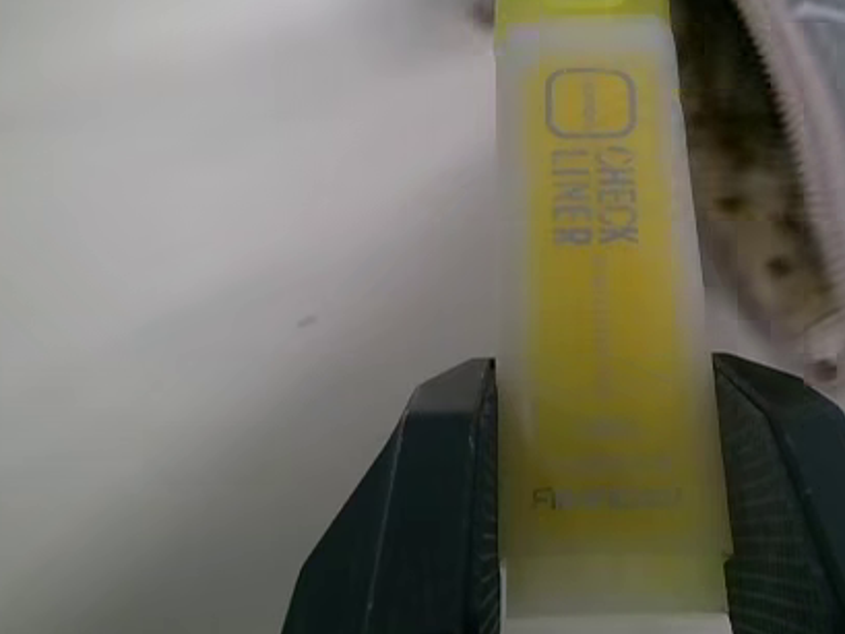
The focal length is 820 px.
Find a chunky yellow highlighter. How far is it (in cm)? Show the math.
Location: (610, 465)
Edges: (506, 235), (694, 231)
Span in the image = sqrt((694 - 506)^2 + (235 - 231)^2) = 188 px
Real span ≈ 2.1 cm
Distance = focal length * real span / span in the image = 820 * 2.1 / 188 = 9.2 cm
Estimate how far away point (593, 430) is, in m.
0.09
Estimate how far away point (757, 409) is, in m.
0.08
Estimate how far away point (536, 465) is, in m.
0.08
